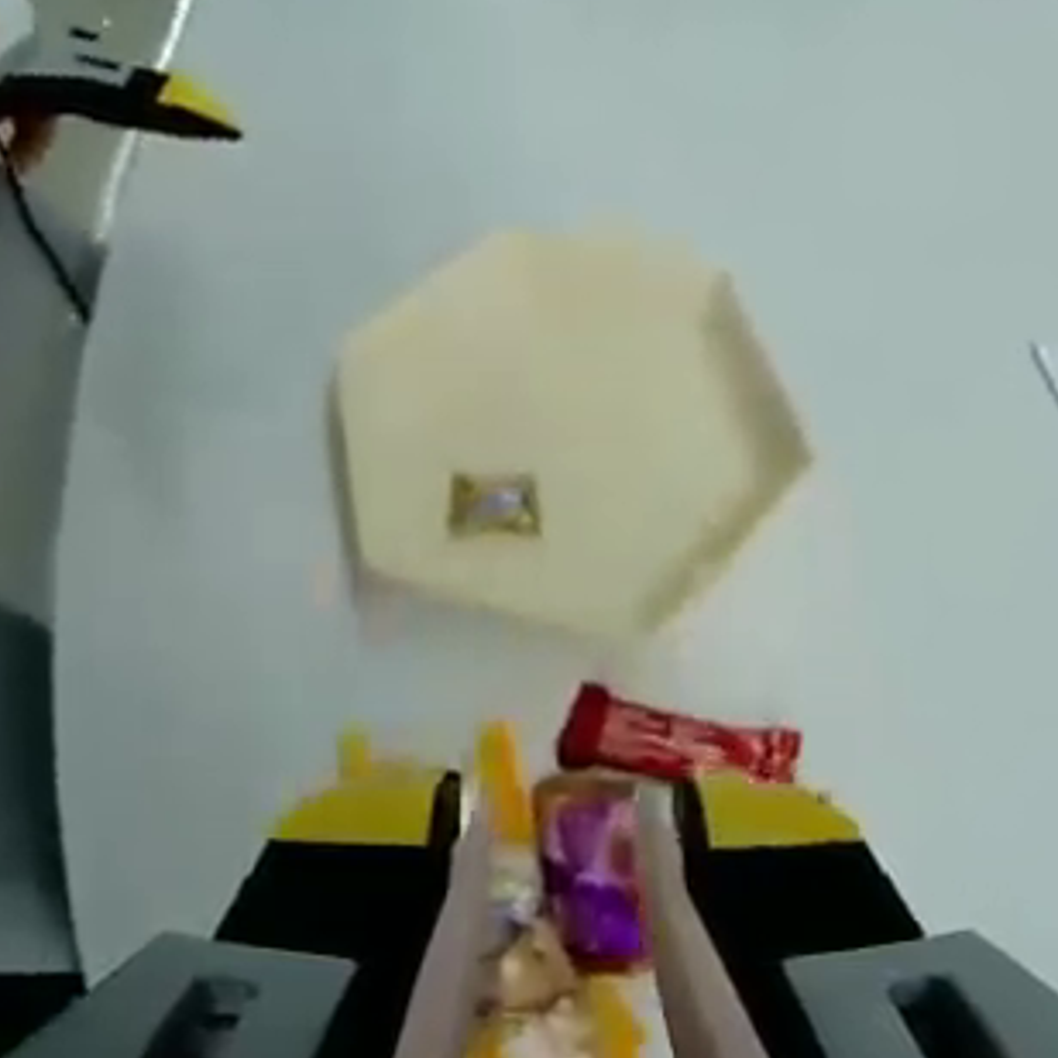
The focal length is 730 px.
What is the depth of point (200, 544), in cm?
31.4
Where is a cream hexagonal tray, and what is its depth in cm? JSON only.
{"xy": [568, 427], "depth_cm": 34.7}
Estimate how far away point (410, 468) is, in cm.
33.1
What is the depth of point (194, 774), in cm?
26.3
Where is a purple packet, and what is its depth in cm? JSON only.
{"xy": [592, 874], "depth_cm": 24.0}
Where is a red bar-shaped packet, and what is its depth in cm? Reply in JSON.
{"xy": [681, 740], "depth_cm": 27.3}
